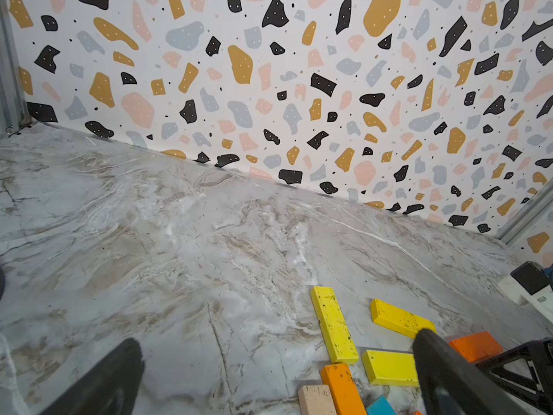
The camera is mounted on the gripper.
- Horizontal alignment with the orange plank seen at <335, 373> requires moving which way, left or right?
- Right.
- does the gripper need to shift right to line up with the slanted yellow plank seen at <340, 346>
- Yes.
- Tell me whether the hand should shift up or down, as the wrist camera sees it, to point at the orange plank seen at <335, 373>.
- Down.
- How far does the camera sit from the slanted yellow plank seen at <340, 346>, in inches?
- Around 11.6in.
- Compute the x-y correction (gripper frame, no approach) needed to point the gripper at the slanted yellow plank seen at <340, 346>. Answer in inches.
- 3.2in to the right and 7.2in down.
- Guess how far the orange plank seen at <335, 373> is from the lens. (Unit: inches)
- Around 10.6in.
